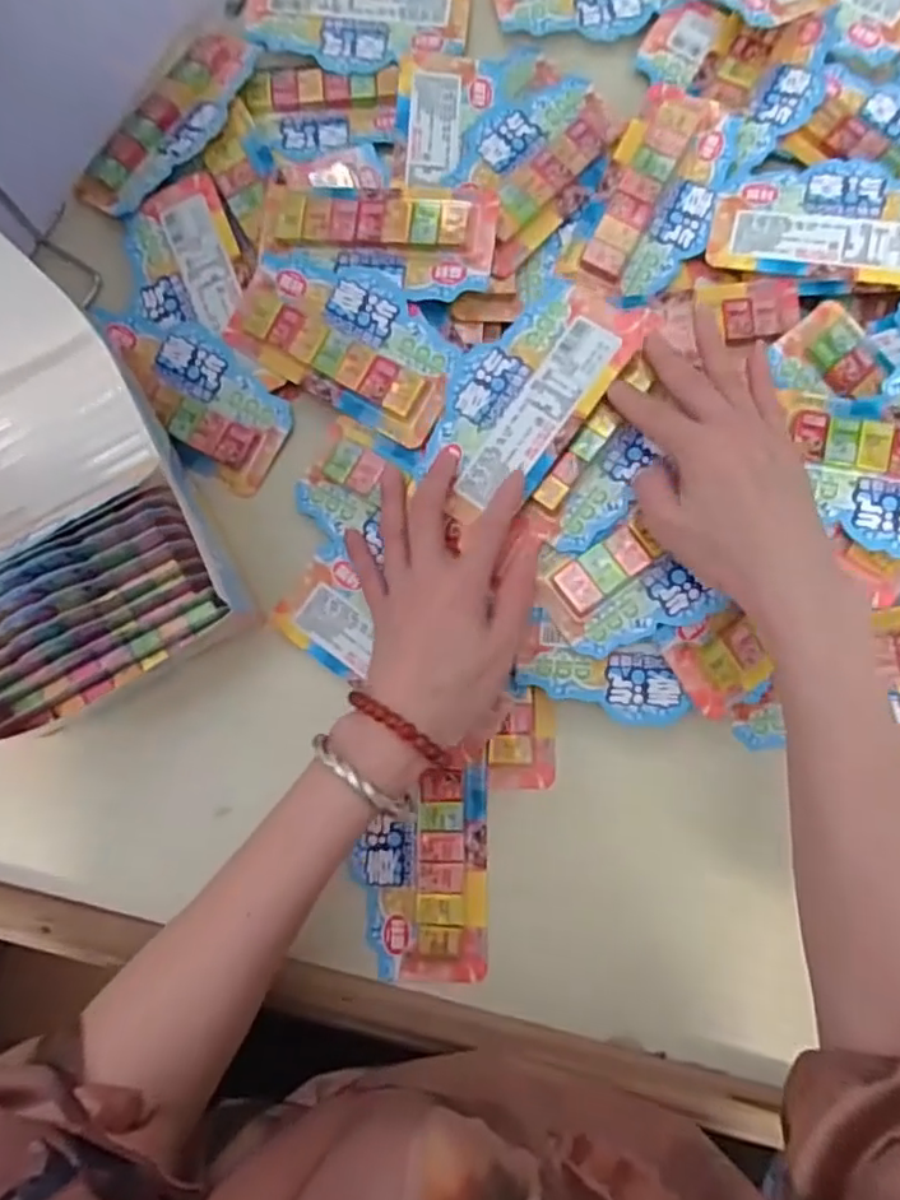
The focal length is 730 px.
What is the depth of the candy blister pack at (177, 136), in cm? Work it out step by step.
Opposite edges: (246, 39), (94, 209)
True size ≈ 14.6 cm
Apparent size = √((246 - 94)² + (209 - 39)²) = 228 px
Depth = focal length · true size / apparent size = 730 · 14.6 / 228 = 46.7 cm
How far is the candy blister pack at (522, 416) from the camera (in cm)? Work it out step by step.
Opposite edges: (608, 303), (452, 515)
True size ≈ 14.9 cm
Apparent size = √((608 - 452)² + (515 - 303)²) = 263 px
Depth = focal length · true size / apparent size = 730 · 14.9 / 263 = 41.4 cm
